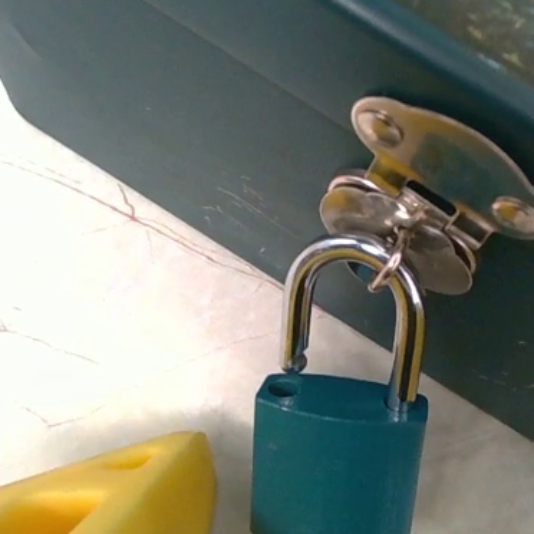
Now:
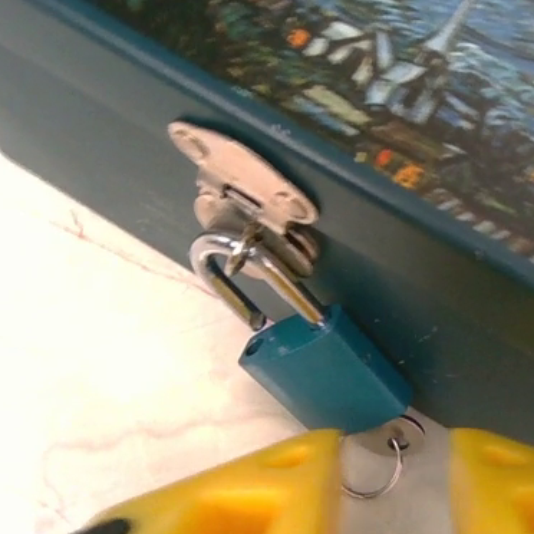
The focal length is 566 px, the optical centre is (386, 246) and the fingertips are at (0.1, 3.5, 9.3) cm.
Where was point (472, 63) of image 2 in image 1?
out of view
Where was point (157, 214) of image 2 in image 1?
[238, 203]
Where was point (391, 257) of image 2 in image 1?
out of view
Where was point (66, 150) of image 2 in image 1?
[138, 116]
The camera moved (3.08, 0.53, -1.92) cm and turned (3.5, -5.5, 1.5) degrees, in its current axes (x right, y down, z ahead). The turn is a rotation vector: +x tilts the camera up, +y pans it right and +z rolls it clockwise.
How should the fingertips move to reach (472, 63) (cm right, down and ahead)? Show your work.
Match in image 1: out of view, so can't triangulate
Estimated depth: about 7.6 cm
Right of the camera = (x - centre x) * depth / focal length = (472 - 386) * 7.6 / 566 = 1.2 cm
Down from the camera = (y - centre y) * depth / focal length = (63 - 246) * 7.6 / 566 = -2.5 cm
From the fingertips = (right, down, depth) - fingertips = (1.2, -2.5, 7.6) - (0.1, 3.5, 9.3) = (1.1, -6.0, -1.7) cm
Between the fingers? no
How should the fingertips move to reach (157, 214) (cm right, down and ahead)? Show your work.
Match in image 1: (238, 203)
Lens distortion: small
Without the rotation = (238, 203) rotated by (-3.5, 5.5, -1.5) degrees = (295, 241)
Parallax in x = 295 - 157 = 138 px
Pixels from centre = 295 - 386 = -91 px
Depth = (focal length * move right - pixels from centre * move ahead) / parallax = (566 * 3.08 - (-91) * (-1.92)) / 138 = (1743.28 - 174.72) / 138 = 1568.56 / 138 = 11.4 cm
Right of the camera = (x - centre x) * depth / focal length = (157 - 386) * 11.4 / 566 = -4.6 cm
Down from the camera = (y - centre y) * depth / focal length = (214 - 246) * 11.4 / 566 = -0.6 cm
From the fingertips = (right, down, depth) - fingertips = (-4.6, -0.6, 11.4) - (0.1, 3.5, 9.3) = (-4.7, -4.1, 2.1) cm
Between the fingers? no
